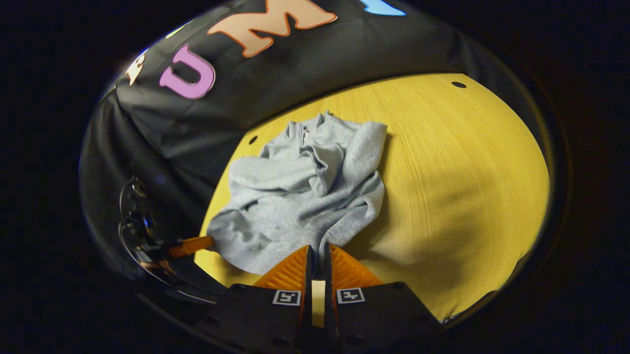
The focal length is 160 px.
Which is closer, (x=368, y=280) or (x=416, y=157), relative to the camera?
(x=368, y=280)

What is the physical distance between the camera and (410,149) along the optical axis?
0.248 m

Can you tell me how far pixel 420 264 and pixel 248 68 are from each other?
645mm

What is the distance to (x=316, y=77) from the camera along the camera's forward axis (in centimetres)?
38.2

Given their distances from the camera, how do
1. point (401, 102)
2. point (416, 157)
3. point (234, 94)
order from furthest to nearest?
point (234, 94) > point (401, 102) > point (416, 157)

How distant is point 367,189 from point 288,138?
12.10 inches

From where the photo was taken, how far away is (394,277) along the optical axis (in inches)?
6.10

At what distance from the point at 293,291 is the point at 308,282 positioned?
0.060 ft

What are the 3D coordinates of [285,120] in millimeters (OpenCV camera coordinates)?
(-111, -252, 536)

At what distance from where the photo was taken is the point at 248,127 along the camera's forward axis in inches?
23.48

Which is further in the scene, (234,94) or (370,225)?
(234,94)

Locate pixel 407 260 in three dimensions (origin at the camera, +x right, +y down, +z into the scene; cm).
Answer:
(12.3, 12.3, 16.1)

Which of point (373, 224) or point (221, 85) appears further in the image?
point (221, 85)

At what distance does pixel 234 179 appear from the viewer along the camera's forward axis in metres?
0.334

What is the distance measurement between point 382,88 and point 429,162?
0.347 metres

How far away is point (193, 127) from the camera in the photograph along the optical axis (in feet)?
1.673

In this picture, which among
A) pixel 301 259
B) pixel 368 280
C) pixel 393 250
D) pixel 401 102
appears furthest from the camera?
pixel 401 102

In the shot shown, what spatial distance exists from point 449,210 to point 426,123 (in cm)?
21.1

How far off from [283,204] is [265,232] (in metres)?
0.074

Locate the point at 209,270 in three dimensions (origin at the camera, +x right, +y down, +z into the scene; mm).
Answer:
(-315, 299, 312)

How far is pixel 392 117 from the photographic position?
0.309 metres

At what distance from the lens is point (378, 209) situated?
179mm

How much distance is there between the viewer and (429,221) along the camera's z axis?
0.569 feet
